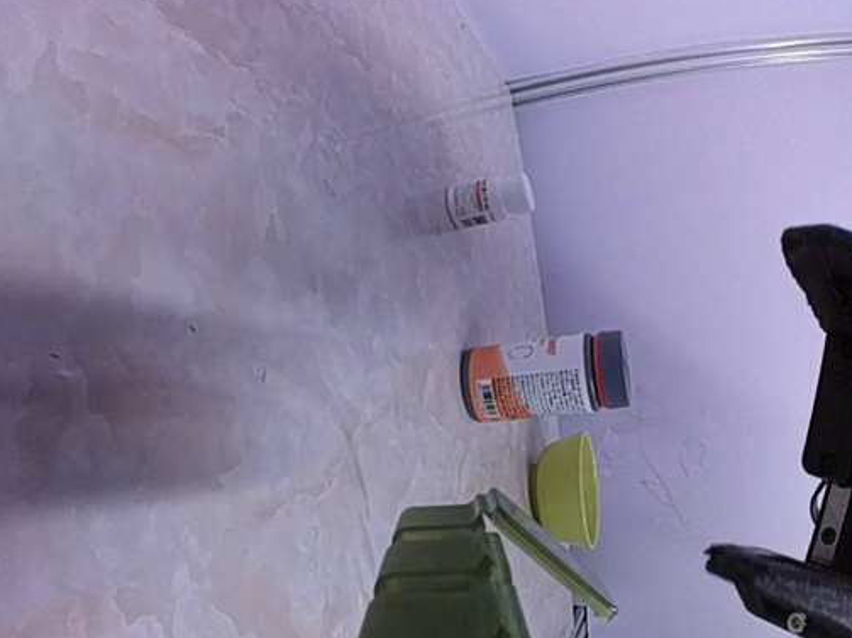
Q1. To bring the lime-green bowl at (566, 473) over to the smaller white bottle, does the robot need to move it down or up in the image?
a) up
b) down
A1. a) up

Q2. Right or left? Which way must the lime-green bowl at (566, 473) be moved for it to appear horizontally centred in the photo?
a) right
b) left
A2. b) left

